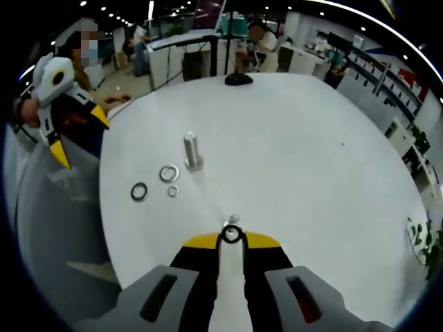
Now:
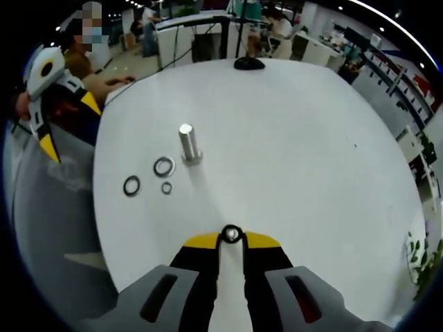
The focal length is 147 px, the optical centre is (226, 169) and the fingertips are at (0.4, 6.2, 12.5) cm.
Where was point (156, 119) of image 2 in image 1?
[158, 132]
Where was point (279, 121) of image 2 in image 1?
[270, 129]
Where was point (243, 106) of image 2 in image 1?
[236, 117]
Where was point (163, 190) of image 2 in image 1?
[169, 193]
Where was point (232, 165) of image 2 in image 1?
[231, 169]
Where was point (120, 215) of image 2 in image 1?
[128, 219]
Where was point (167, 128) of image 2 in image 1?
[169, 139]
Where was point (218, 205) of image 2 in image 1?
[220, 207]
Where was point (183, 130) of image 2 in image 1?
[188, 137]
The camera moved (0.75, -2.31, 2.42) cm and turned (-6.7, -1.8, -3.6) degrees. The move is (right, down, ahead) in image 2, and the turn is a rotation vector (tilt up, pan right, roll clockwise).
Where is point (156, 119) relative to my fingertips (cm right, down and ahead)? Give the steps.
Same point in image 1: (158, 132)
Lens distortion: too large to triangulate
Estimated depth: about 26.4 cm
Right of the camera: about -14.3 cm
Down from the camera: about -10.2 cm
From the fingertips = (right, down, depth) - fingertips = (-14.3, -10.2, 26.4) - (0.4, 6.2, 12.5) = (-14.7, -16.4, 13.9) cm
Would the fingertips close on that exact spot? no
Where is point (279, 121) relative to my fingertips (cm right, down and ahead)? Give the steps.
Same point in image 1: (270, 129)
Lens distortion: small
Without the rotation = (270, 129) rotated by (6.7, 1.8, 3.6) degrees = (280, 113)
Disparity in y = 113 - 121 = -8 px, too small to triangulate
Estimated depth: about 28.0 cm
Right of the camera: about 11.0 cm
Down from the camera: about -9.9 cm
From the fingertips = (right, down, depth) - fingertips = (11.0, -9.9, 28.0) - (0.4, 6.2, 12.5) = (10.6, -16.1, 15.5) cm
Would the fingertips close on that exact spot? no
